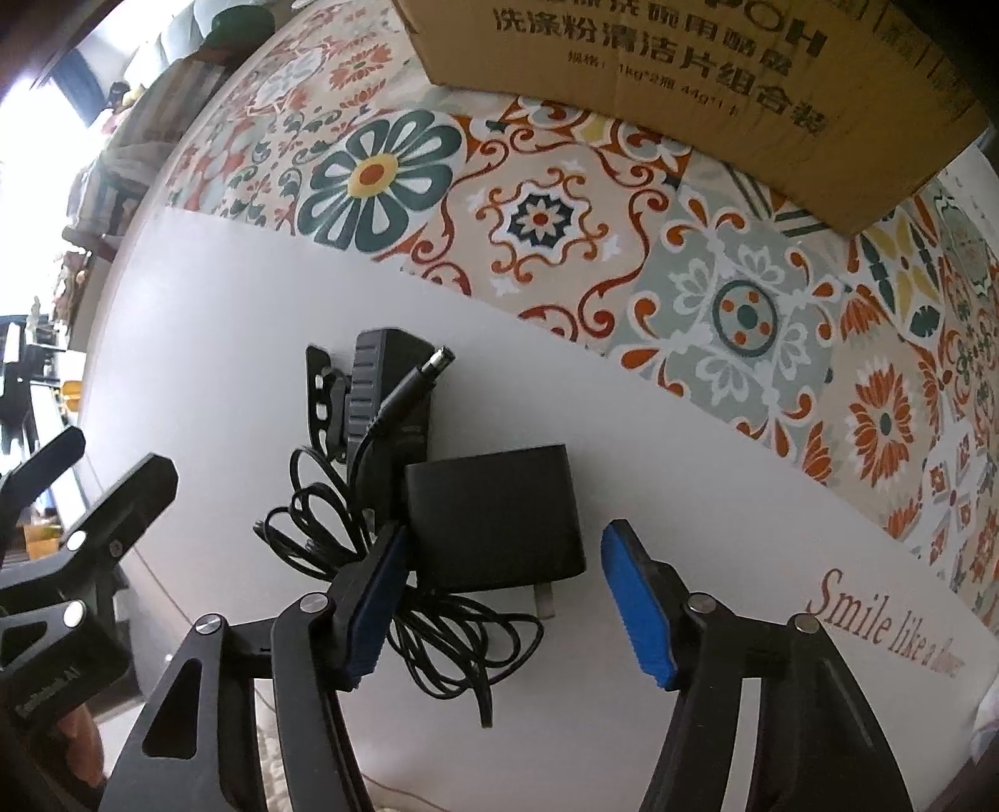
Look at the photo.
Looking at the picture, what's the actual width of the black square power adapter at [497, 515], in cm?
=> 5.0cm
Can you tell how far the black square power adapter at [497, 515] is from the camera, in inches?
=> Its depth is about 4.4in.
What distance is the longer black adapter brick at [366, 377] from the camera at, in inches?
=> It's 4.8in away.
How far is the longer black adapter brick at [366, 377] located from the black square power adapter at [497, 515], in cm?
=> 6.1cm
